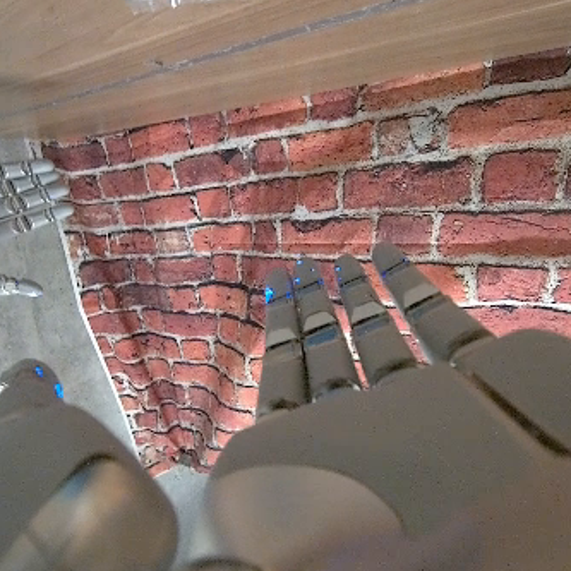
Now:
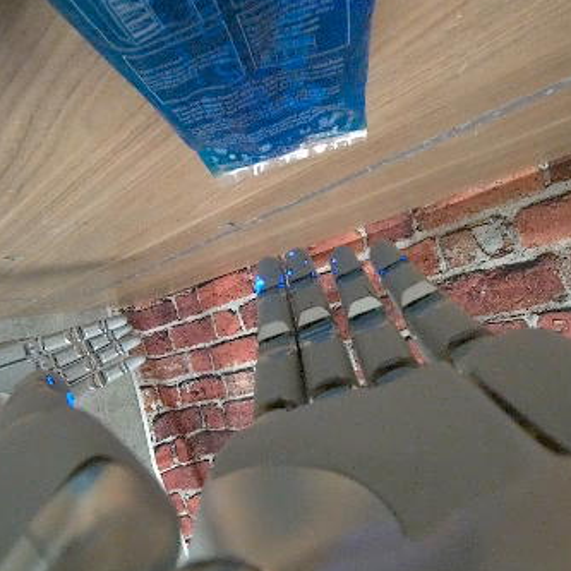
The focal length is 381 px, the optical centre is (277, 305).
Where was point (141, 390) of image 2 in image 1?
[66, 235]
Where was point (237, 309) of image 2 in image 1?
[171, 164]
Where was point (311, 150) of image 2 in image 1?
out of view
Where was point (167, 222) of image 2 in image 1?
[80, 44]
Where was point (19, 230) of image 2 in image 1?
out of view
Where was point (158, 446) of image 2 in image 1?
[85, 292]
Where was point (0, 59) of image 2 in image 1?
out of view
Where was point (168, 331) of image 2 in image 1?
[97, 177]
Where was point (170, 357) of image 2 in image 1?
[99, 205]
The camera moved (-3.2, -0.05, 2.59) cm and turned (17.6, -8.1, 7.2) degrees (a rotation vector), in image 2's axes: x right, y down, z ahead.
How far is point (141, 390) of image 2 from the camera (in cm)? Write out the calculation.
In image 1: (66, 235)
Lens distortion: small, but non-square pixels can throw off triangulation
Depth by eye ~ 101.8 cm
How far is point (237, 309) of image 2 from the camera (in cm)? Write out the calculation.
In image 1: (171, 164)
Lens distortion: small, but non-square pixels can throw off triangulation
Depth by eye ~ 90.2 cm
